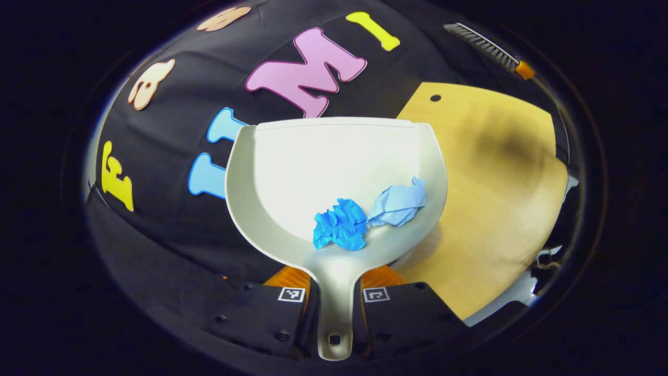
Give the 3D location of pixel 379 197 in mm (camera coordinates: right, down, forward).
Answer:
(38, 6, 149)

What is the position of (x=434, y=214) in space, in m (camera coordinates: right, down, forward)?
(0.078, 0.021, 0.120)

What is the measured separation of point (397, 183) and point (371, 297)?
11.8 centimetres

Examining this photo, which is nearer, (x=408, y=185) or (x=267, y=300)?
(x=267, y=300)

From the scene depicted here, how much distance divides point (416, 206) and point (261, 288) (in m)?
0.14

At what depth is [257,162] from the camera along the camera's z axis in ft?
0.51

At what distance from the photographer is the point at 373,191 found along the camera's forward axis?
15.5 cm

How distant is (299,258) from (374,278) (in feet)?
0.19

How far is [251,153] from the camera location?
0.503 feet

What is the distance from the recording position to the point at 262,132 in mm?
154

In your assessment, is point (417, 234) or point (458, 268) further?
point (458, 268)

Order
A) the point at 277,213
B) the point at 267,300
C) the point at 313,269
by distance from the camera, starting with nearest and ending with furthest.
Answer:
the point at 267,300 < the point at 313,269 < the point at 277,213

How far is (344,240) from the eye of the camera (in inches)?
5.31

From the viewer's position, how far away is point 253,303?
5.7 centimetres

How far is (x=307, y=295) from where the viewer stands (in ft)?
0.25

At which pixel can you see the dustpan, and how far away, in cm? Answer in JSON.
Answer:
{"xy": [323, 162], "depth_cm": 15.6}

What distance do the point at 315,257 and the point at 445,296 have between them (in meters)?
0.38

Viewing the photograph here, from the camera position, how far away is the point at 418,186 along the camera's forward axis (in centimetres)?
14.5
